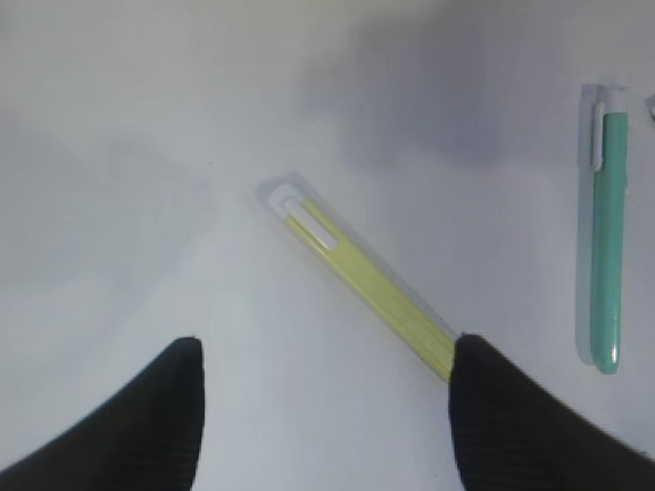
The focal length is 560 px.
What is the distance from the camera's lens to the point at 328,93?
0.828 ft

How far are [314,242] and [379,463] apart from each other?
108mm

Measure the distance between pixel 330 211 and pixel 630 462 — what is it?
0.623 feet

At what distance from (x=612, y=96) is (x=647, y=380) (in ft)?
0.43

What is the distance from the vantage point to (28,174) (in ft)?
0.82

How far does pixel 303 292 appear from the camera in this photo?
0.847 ft

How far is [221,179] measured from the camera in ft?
0.83

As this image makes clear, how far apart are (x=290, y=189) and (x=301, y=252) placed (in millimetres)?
30

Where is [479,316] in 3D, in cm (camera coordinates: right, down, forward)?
(7.0, 3.3, 26.2)

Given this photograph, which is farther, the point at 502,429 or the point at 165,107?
the point at 165,107

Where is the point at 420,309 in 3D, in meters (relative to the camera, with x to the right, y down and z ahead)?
(0.042, 0.029, 0.257)

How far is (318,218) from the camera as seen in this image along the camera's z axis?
24.8cm

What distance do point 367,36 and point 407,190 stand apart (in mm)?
72

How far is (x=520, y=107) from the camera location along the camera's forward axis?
10.10 inches

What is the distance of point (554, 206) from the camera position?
260 millimetres

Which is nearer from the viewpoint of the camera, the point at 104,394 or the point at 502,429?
the point at 502,429

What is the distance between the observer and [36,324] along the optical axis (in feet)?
0.83

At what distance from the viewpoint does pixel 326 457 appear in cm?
26.4

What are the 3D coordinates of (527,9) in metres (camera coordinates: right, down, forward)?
(0.090, -0.107, 0.254)

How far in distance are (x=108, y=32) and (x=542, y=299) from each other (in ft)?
0.76

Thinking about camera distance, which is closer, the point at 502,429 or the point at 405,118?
the point at 502,429
